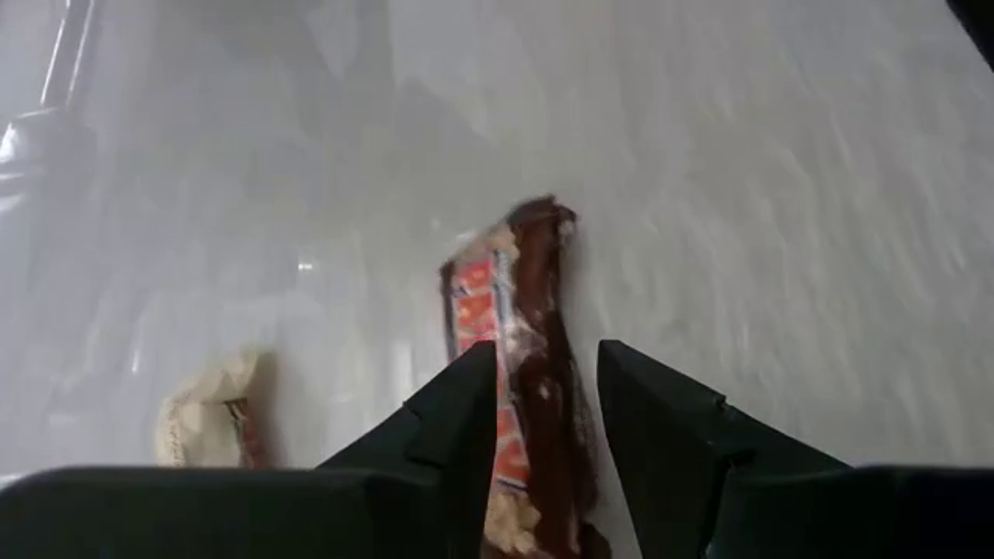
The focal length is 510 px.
How far is the bar @ (531, 333) from me, looking through this camera in mm? Use a full sentence. From the viewpoint of this photo, the bar @ (531, 333) is 152 mm away.
The bar @ (531, 333), left or right of the fingertips, and how much in mm? Use a full sentence. The side-to-side move that centers the gripper on the bar @ (531, 333) is 1 mm to the left.
